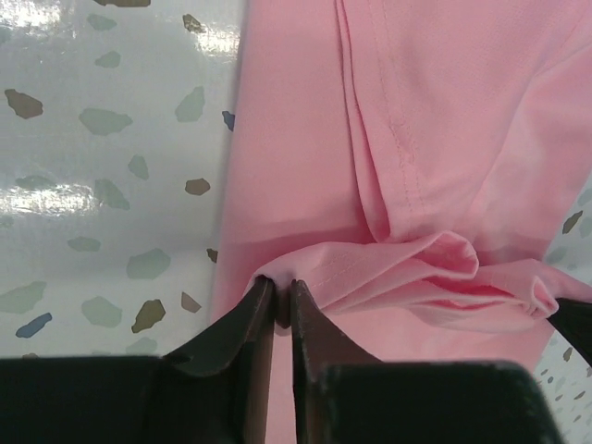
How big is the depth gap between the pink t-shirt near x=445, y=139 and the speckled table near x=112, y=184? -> around 2.4 cm
